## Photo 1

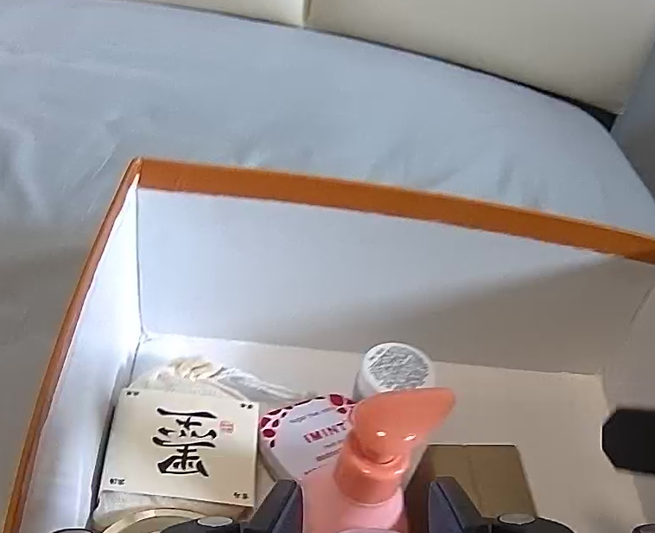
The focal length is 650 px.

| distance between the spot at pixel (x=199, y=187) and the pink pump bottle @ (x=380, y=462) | 157 millimetres |
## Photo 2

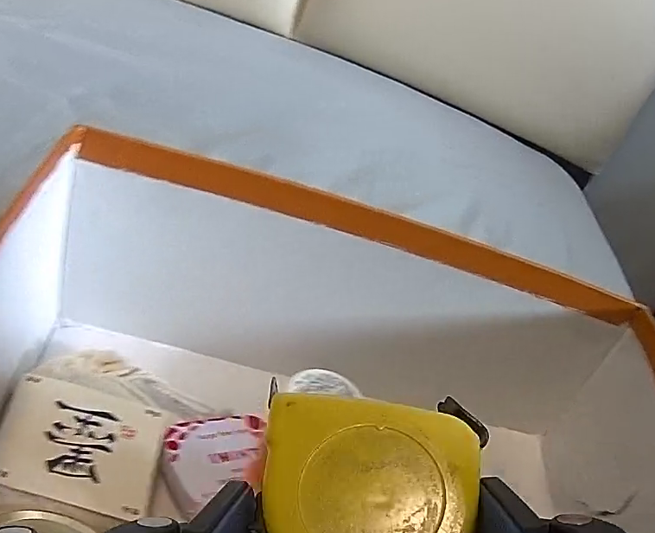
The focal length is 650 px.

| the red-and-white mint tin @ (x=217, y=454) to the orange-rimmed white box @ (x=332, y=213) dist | 118 millimetres |
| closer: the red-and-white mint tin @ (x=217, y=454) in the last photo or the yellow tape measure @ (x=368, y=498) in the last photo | the yellow tape measure |
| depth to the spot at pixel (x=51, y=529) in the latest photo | 209 millimetres |
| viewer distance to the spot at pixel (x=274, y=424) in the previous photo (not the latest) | 303 millimetres |
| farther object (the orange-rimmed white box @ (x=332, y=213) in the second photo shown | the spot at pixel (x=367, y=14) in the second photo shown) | the spot at pixel (x=367, y=14) in the second photo shown |
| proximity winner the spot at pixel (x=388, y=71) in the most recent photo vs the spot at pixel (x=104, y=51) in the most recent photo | the spot at pixel (x=104, y=51) in the most recent photo |
